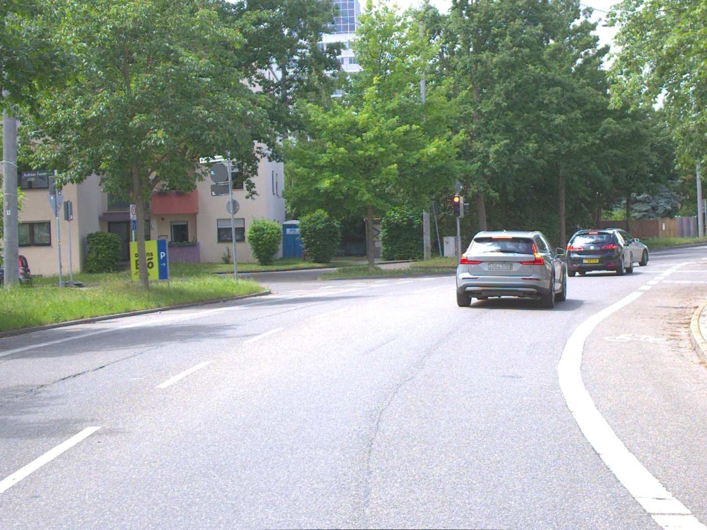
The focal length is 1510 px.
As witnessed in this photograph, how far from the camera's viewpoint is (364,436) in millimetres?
11494

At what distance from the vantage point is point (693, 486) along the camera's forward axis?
31.0ft

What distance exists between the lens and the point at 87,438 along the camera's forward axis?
11.5 metres

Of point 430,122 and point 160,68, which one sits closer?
point 160,68

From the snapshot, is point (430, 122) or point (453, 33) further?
point (453, 33)

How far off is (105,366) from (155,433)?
6.71 metres

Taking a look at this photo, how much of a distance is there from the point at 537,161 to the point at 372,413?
6517 cm

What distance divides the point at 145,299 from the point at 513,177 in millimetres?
45144

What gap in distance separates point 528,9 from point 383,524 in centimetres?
6483

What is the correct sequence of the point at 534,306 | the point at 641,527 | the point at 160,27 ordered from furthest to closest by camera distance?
1. the point at 160,27
2. the point at 534,306
3. the point at 641,527

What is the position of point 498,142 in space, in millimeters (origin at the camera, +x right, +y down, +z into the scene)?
(6659, -5585, 69299)

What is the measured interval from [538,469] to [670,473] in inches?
34.0

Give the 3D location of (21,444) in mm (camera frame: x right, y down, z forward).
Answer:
(-2465, 1324, 11281)

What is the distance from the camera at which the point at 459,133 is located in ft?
229

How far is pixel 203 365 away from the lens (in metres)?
17.7

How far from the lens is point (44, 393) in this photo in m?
15.0

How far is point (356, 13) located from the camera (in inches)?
2592

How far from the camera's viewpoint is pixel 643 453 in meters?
10.8

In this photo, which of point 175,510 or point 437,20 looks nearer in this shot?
point 175,510

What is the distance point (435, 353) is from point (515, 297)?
10086 mm

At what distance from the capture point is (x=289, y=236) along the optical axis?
75.9 metres

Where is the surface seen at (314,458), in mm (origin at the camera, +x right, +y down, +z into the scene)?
(-267, 1310, 10342)

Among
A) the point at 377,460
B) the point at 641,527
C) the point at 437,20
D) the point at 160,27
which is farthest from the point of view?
the point at 437,20
